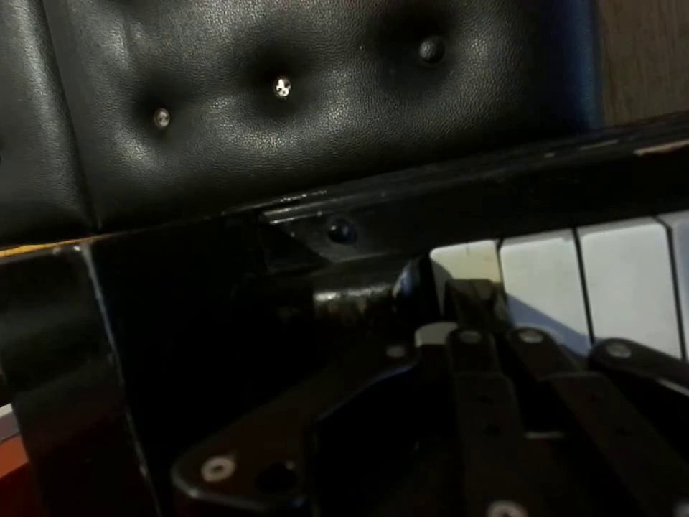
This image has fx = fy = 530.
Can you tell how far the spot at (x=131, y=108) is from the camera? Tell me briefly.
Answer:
The spot at (x=131, y=108) sits about 52.8 cm away.
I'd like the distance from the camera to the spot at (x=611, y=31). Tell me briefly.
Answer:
It's roughly 77.5 cm from the lens.
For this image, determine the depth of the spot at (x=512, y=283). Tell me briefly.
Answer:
The spot at (x=512, y=283) sits about 15.6 cm away.
